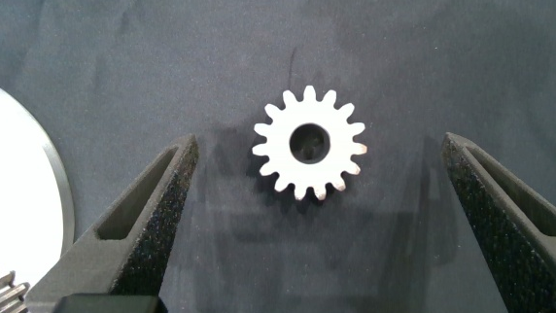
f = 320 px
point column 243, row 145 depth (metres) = 0.143
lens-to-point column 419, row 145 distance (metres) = 0.139
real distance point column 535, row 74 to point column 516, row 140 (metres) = 0.030
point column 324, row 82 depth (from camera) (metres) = 0.139
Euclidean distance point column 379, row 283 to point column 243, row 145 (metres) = 0.090
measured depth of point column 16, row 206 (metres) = 0.141
